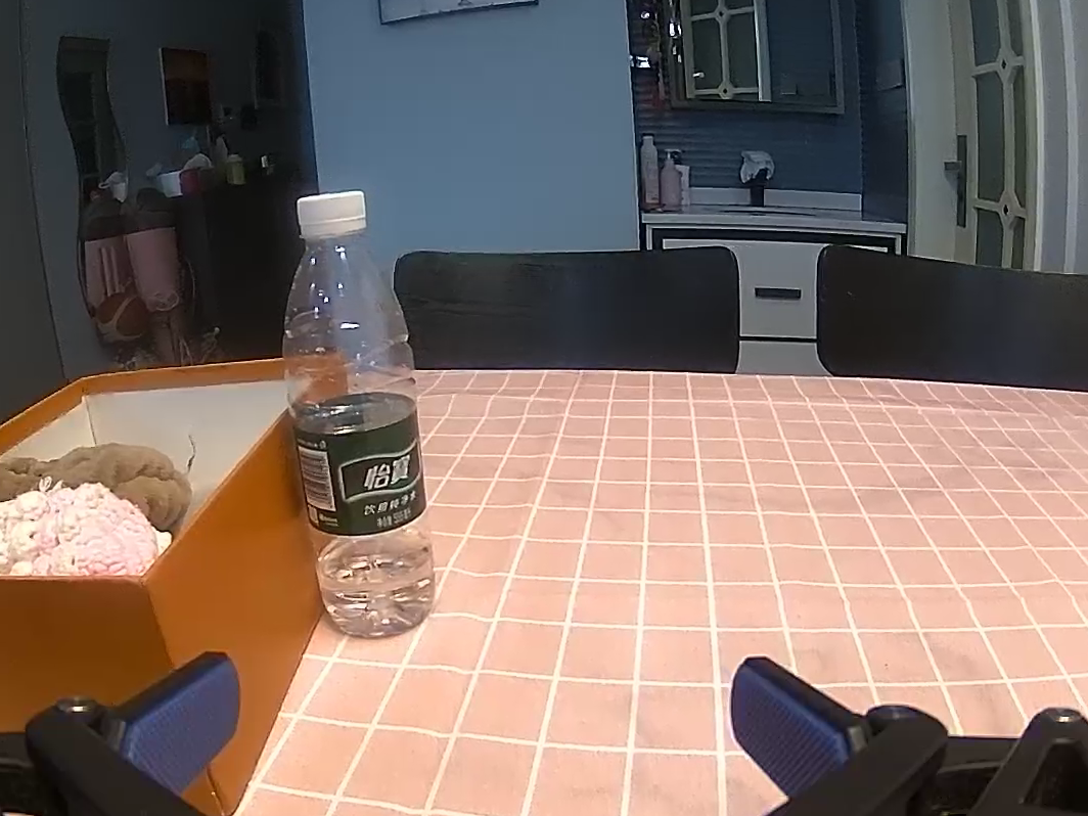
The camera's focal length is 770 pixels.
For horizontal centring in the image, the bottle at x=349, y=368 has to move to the right.
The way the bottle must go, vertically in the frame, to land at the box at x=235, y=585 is down.
